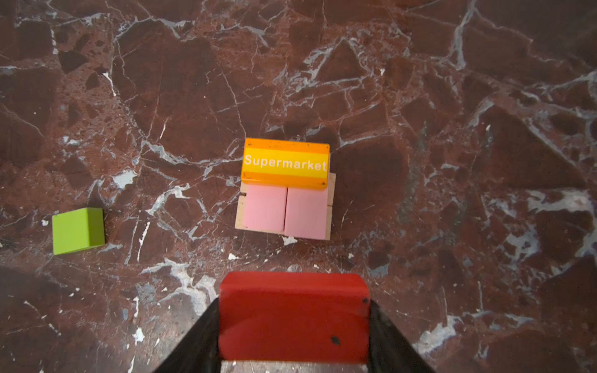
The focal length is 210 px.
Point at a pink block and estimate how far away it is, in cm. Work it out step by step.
Pixel: (266, 198)
Endpoints: (245, 206), (285, 209)
Size in pixels = √((285 - 245)² + (209 - 206)²) = 40 px
Physical size ≈ 2.9 cm
Distance from the camera = focal length × physical size / size in pixels = 210 × 2.9 / 40 = 15.2 cm
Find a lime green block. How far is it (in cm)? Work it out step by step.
Pixel: (77, 227)
Endpoints: (75, 210), (80, 250)
Size in pixels = √((80 - 75)² + (250 - 210)²) = 40 px
Physical size ≈ 3.1 cm
Distance from the camera = focal length × physical size / size in pixels = 210 × 3.1 / 40 = 16.3 cm
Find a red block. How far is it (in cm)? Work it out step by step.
Pixel: (289, 316)
Endpoints: (220, 315), (368, 319)
Size in pixels = √((368 - 220)² + (319 - 315)²) = 148 px
Physical size ≈ 5.9 cm
Distance from the camera = focal length × physical size / size in pixels = 210 × 5.9 / 148 = 8.4 cm
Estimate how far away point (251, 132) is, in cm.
19.2
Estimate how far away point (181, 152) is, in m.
0.192
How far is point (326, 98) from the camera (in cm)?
19.4
